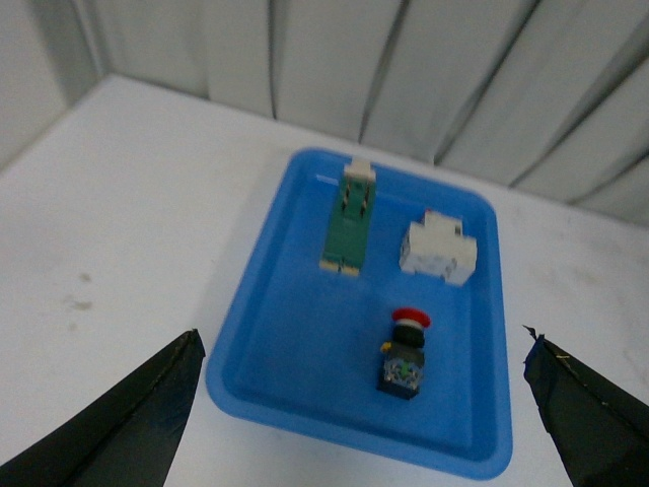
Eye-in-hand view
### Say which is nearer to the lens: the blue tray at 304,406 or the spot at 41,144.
the blue tray at 304,406

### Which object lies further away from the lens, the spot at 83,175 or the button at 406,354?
the spot at 83,175

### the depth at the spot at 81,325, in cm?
35.9 cm

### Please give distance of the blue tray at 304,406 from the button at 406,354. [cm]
9.9 cm

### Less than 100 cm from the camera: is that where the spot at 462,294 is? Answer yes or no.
yes

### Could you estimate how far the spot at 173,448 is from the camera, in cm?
8.7 cm

